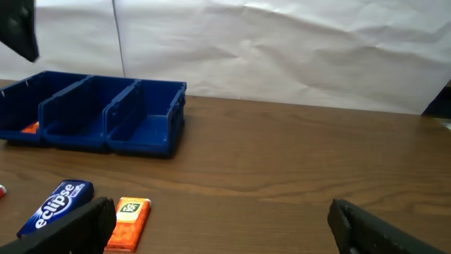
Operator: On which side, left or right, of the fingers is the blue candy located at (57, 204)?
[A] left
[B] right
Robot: A
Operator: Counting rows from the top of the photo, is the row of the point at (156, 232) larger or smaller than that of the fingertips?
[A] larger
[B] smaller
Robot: A
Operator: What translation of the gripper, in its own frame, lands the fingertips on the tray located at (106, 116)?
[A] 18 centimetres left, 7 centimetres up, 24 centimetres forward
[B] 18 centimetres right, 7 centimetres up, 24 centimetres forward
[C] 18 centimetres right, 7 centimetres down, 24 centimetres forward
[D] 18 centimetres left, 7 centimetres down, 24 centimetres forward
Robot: D
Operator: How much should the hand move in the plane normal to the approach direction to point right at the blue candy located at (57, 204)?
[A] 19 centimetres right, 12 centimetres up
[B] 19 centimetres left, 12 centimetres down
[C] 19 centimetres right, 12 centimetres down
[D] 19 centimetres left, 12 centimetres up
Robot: B
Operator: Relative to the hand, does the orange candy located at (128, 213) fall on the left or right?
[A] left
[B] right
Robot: A
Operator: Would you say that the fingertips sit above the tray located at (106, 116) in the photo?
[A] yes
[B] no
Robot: B
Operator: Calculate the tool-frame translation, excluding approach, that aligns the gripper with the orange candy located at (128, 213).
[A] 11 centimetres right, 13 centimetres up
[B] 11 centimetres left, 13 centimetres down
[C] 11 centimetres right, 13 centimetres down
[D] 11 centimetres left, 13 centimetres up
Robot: B
